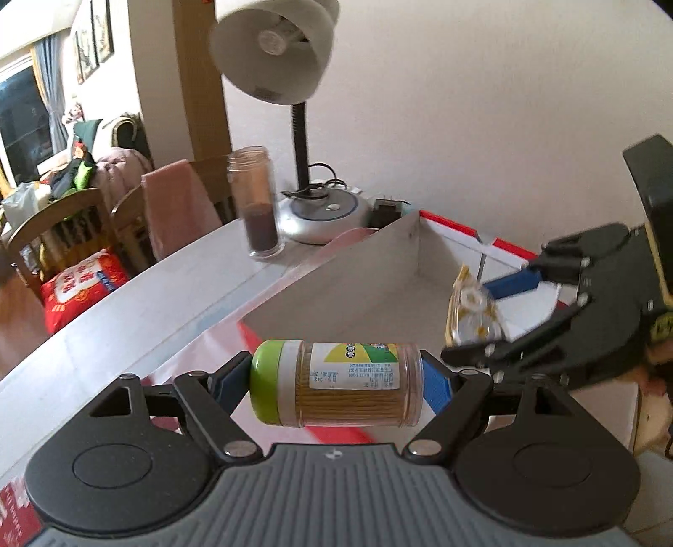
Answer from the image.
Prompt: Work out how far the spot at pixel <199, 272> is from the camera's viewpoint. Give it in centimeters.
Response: Around 49 cm.

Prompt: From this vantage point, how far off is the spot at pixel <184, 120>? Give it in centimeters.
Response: About 166 cm from the camera.

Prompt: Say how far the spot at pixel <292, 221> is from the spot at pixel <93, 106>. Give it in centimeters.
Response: Straight line: 333 cm.

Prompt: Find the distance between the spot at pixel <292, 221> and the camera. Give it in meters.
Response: 0.55 m.

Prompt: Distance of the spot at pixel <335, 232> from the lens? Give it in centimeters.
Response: Maybe 53 cm.

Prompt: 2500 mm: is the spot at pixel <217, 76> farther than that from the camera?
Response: no

